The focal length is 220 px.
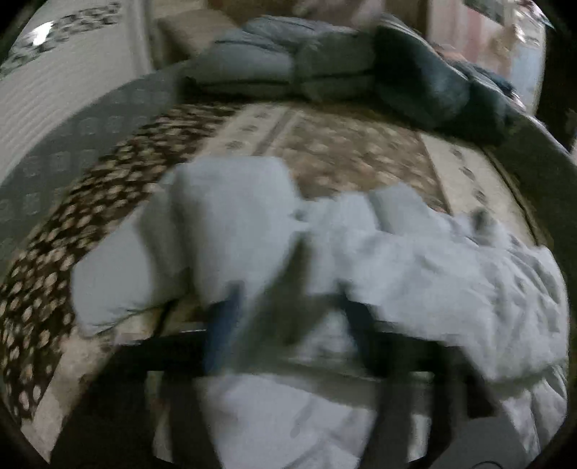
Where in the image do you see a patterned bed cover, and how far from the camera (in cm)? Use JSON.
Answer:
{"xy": [342, 150], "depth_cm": 49.6}

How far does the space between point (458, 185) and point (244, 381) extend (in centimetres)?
57.1

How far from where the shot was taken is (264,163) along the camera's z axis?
25.1 centimetres

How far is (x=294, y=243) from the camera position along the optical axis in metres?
0.220

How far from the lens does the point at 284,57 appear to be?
70.9 centimetres

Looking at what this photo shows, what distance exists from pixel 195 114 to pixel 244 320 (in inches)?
34.52

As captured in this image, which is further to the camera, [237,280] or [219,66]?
[219,66]

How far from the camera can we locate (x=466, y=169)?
0.461 meters

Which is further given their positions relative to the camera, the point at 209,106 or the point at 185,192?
the point at 209,106

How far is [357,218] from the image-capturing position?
0.936ft

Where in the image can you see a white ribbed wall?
[53,89]

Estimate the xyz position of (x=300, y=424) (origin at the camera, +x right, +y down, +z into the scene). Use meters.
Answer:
(0.010, 0.148, 0.126)

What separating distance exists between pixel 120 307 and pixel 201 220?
0.189m

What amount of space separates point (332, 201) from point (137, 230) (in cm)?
29.3

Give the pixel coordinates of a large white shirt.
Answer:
(414, 259)

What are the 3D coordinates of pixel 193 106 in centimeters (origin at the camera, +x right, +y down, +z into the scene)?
(-42.0, -57.1, 83.4)

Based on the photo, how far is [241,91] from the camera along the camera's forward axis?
0.796 metres

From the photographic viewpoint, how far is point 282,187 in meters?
0.249

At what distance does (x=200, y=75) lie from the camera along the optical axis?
797 millimetres

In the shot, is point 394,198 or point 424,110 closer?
point 394,198
